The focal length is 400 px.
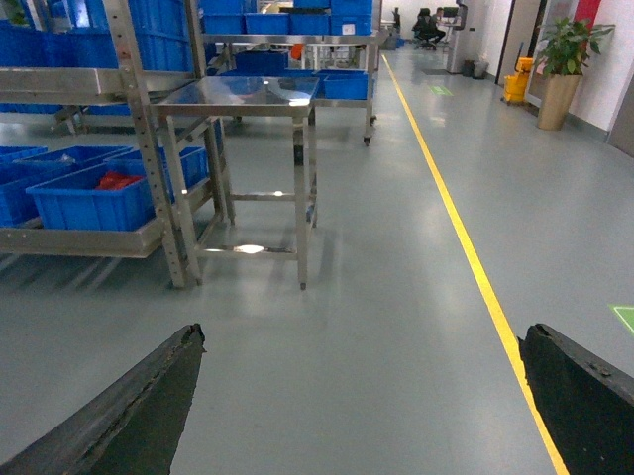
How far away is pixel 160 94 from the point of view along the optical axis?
58.00 inches

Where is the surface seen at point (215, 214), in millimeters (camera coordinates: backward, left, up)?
(-2196, 600, 176)

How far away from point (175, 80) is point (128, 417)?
5.786 ft

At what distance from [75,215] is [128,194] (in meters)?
0.20

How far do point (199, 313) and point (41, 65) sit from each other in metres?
1.15

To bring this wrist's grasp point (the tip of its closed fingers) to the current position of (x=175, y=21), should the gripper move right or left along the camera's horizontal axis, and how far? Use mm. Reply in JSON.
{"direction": "left", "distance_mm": 648}

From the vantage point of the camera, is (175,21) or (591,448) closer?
(591,448)

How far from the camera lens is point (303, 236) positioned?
5.207ft

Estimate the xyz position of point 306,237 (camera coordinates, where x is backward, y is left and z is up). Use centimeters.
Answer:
(-158.9, 7.1, 3.6)

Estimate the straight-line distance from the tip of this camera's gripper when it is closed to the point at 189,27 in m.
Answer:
2.01

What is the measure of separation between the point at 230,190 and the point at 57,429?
2156 millimetres

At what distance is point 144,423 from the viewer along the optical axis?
74mm

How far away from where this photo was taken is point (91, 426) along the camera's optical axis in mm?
66

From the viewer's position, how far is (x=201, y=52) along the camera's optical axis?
5.944 feet

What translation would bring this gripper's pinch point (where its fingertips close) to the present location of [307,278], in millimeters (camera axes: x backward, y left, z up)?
(-1702, 85, -124)

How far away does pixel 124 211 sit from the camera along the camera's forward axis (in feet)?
4.63

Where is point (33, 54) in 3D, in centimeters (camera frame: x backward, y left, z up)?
(-155.1, 113.7, 74.9)

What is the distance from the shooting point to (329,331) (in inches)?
59.53

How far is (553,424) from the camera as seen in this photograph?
0.09 metres

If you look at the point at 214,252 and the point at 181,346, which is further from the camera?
the point at 214,252

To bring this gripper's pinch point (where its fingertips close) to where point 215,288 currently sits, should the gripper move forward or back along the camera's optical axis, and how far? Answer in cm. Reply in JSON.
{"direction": "forward", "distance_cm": 163.6}

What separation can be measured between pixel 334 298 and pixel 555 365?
63.21 inches

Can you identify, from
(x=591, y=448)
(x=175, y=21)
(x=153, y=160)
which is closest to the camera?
(x=591, y=448)

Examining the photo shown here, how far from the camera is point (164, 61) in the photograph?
1652 mm

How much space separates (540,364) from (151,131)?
4.875ft

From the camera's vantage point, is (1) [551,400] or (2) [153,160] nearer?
(1) [551,400]

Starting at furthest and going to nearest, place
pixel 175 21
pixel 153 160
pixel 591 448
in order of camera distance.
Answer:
pixel 175 21
pixel 153 160
pixel 591 448
